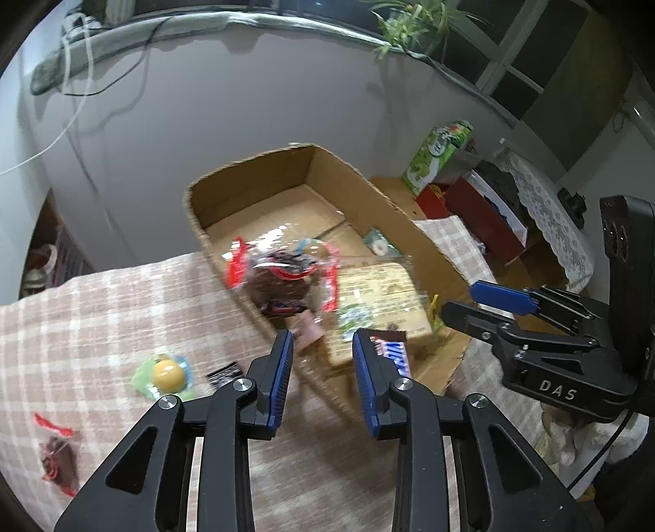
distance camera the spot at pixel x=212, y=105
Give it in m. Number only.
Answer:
0.398
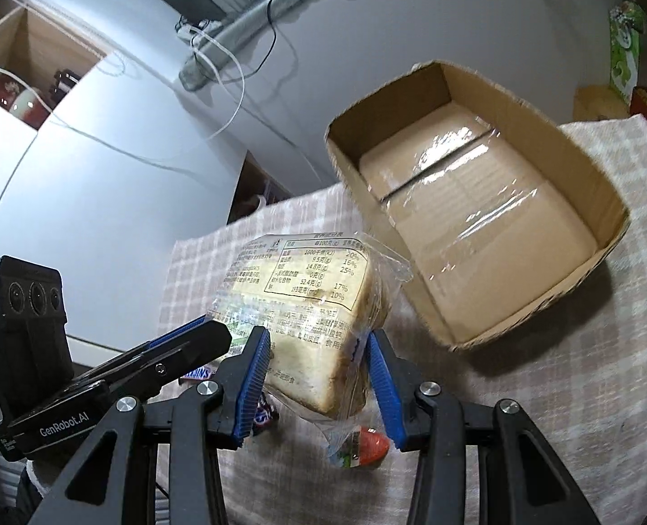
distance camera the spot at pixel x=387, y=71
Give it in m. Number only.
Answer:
0.502
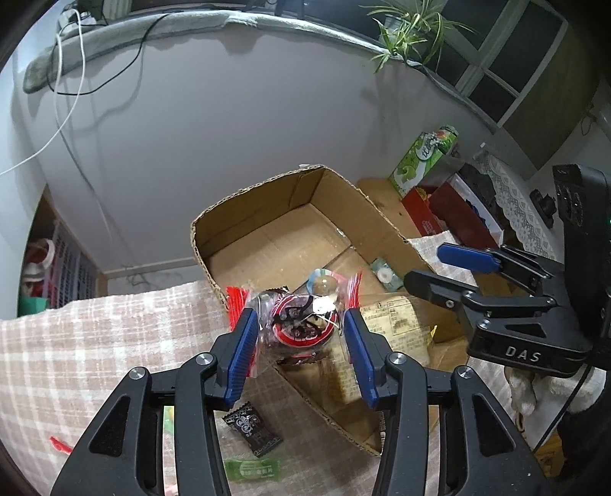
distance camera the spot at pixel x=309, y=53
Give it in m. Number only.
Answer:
0.340
